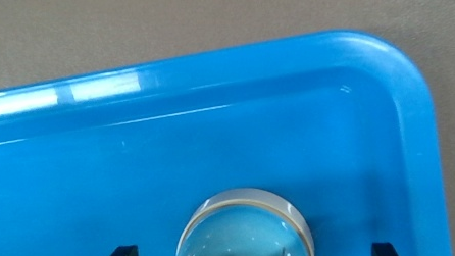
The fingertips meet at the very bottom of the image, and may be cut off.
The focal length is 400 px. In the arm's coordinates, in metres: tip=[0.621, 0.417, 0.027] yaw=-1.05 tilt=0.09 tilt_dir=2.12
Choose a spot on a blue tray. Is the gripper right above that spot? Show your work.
Blue tray: pixel (76, 167)
Where the gripper would land: (254, 251)
Gap right in the image ≈ -0.092 m
Gap up in the image ≈ 0.027 m
Image right, in the arm's axes = (cos(yaw), sin(yaw)) = (cos(-1.05), sin(-1.05)) = (0.498, -0.867)
Image up, in the arm's axes = (-sin(yaw), cos(yaw)) = (0.867, 0.498)
Move = gap right × image right + gap up × image up = -0.092 × (0.498, -0.867) + 0.027 × (0.867, 0.498) = (-0.022, 0.093) m
Goal = tip + move = (0.621, 0.417) + (-0.022, 0.093) = (0.599, 0.510) m
Length of the move = √((-0.022)² + 0.093²) = 0.096 m
Lined up (within 0.02 m)? 0.096 ≥ 0.02, so no
